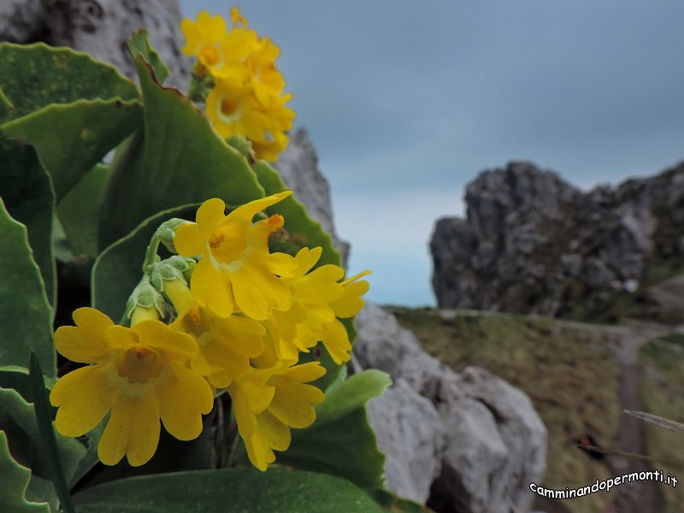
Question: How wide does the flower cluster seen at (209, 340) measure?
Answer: roughly 4.8 cm

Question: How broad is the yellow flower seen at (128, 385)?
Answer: roughly 2.3 cm

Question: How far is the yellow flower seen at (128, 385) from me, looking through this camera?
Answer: roughly 10.0 cm

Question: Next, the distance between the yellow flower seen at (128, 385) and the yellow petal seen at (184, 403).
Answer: roughly 0.8 cm

